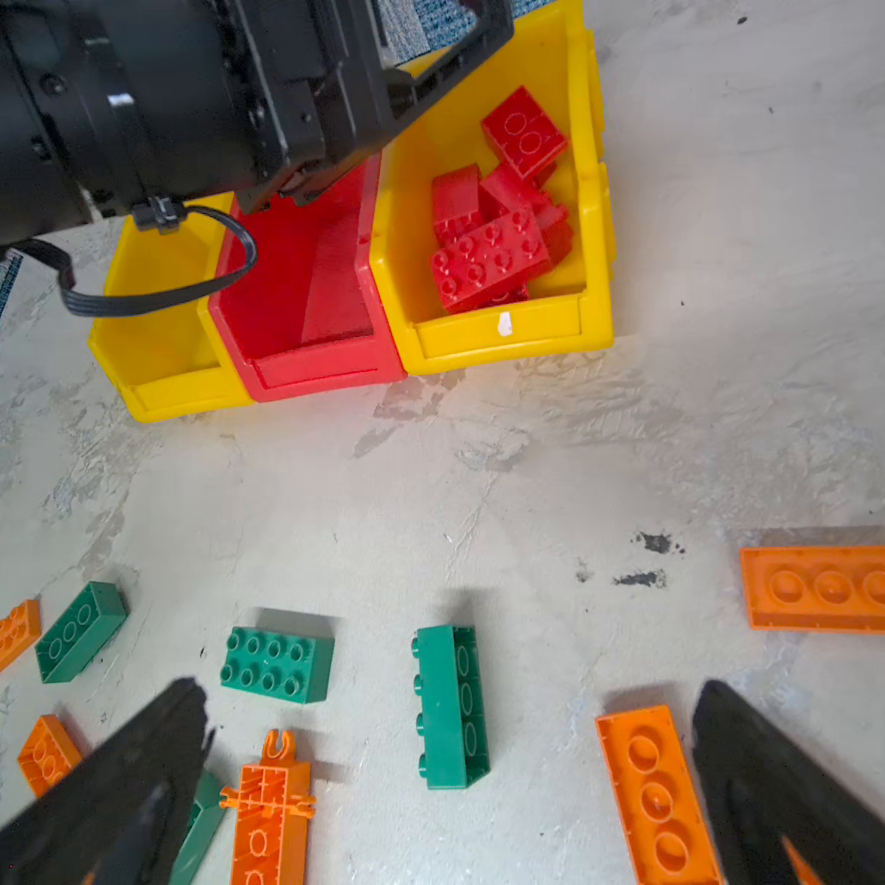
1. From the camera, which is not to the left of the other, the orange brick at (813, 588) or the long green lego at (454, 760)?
The orange brick
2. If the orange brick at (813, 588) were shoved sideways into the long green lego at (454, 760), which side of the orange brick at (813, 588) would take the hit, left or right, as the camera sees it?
Left
